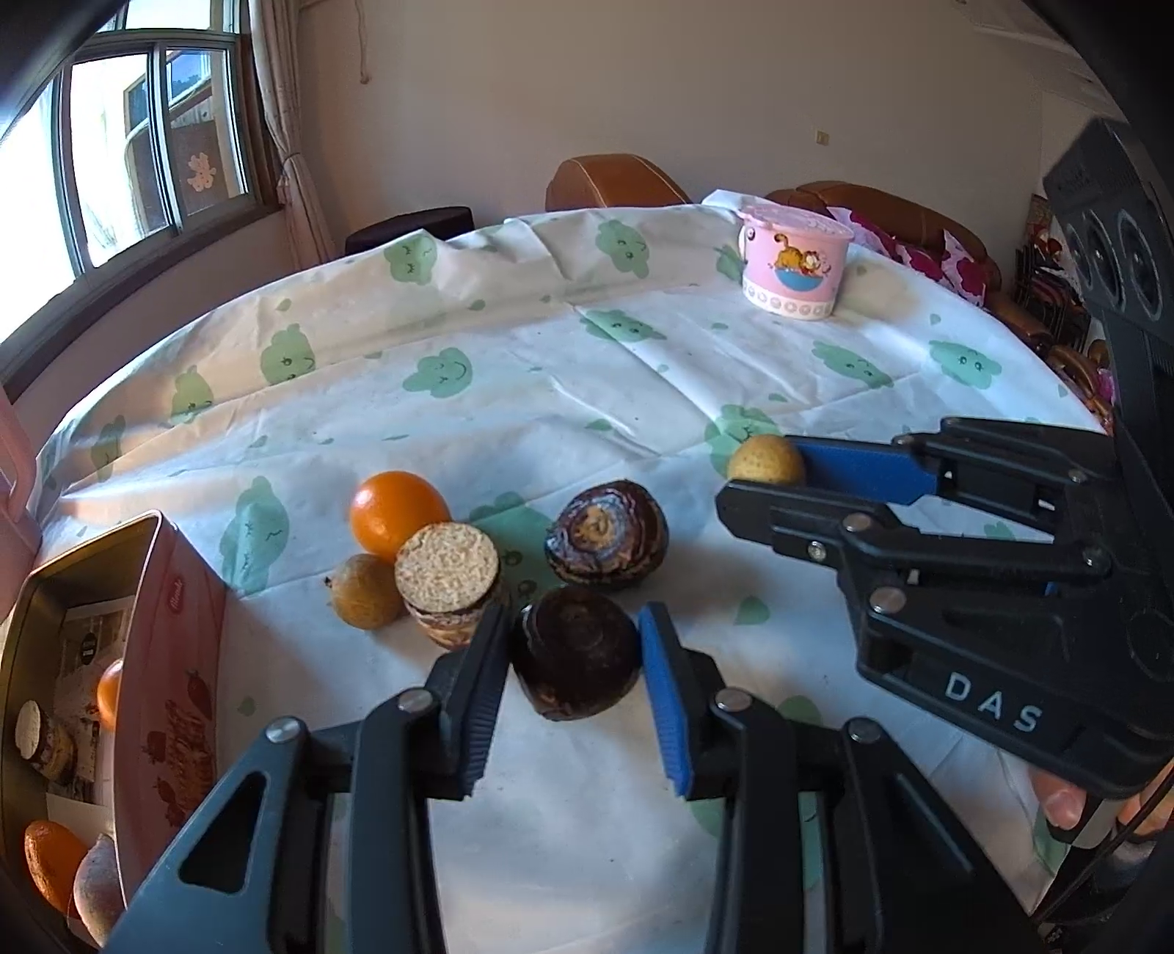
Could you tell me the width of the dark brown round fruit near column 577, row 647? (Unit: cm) 3.3
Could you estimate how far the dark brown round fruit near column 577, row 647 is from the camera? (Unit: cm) 10.7
